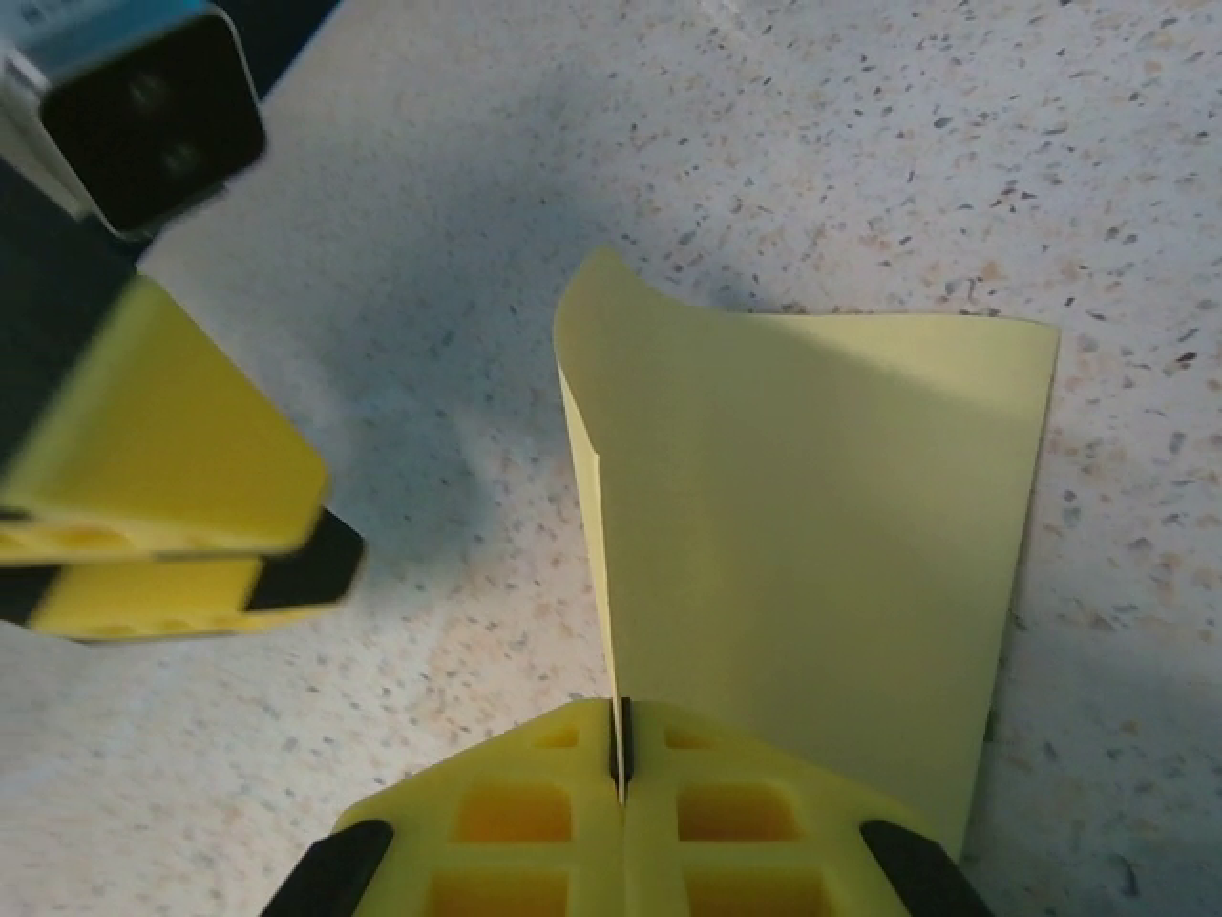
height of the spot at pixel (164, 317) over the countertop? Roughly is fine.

4 inches

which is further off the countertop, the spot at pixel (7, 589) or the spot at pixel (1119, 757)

The spot at pixel (7, 589)

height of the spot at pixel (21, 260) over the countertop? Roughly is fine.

4 inches

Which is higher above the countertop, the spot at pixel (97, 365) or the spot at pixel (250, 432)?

The spot at pixel (97, 365)

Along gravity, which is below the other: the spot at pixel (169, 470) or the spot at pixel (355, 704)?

The spot at pixel (355, 704)

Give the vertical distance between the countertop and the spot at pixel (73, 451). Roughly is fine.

4 inches

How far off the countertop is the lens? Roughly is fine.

5 inches

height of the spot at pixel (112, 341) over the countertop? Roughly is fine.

4 inches

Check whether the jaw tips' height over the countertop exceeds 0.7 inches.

Yes

